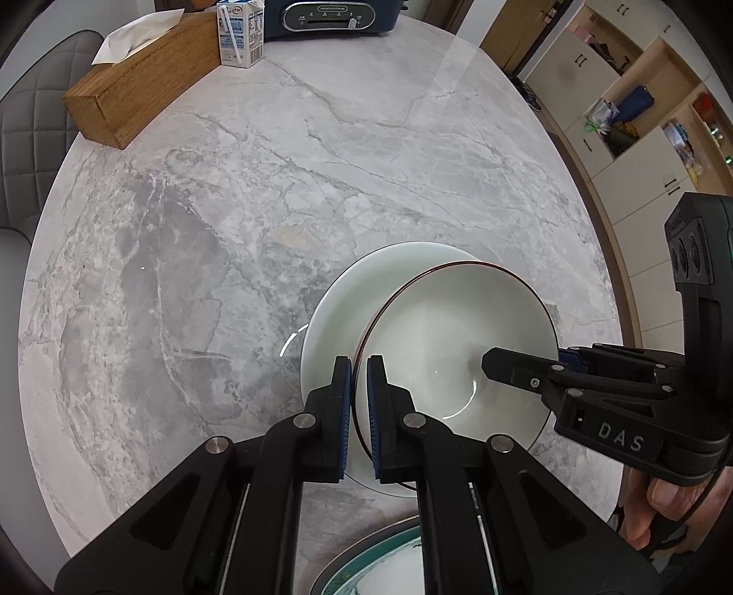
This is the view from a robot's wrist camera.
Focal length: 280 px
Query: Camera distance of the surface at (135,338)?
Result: 0.193 m.
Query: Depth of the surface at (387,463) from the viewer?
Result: 0.065 m.
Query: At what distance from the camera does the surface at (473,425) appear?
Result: 0.168 m.
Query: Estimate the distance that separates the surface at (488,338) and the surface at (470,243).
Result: 0.144 m.
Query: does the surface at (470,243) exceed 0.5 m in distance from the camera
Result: No.
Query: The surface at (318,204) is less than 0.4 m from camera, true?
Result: Yes.
